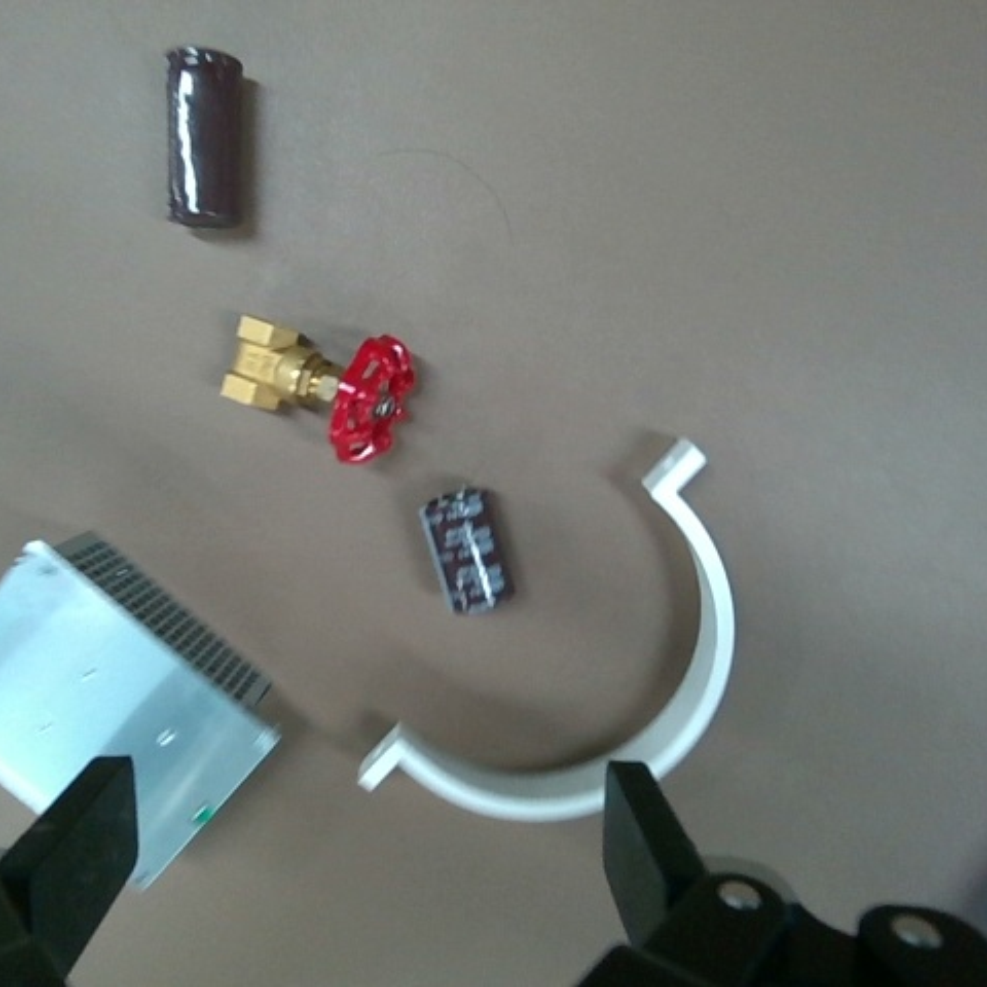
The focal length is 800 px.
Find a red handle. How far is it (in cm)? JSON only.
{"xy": [379, 379], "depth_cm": 30.0}
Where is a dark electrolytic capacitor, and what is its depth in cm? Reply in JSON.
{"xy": [204, 77], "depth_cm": 29.7}
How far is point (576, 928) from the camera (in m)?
0.38
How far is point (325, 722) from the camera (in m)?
0.37
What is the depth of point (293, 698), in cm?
36.6
